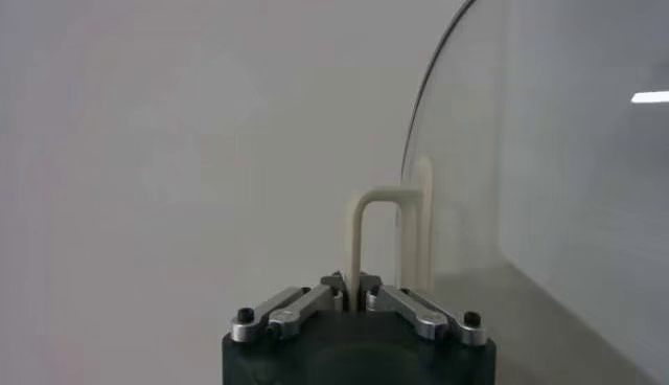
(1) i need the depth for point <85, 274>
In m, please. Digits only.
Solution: 0.570
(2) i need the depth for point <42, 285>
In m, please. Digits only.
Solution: 0.579
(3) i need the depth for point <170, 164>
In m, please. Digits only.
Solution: 0.534
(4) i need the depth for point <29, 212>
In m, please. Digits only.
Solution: 0.568
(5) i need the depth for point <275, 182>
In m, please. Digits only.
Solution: 0.518
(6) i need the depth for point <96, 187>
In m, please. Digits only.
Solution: 0.553
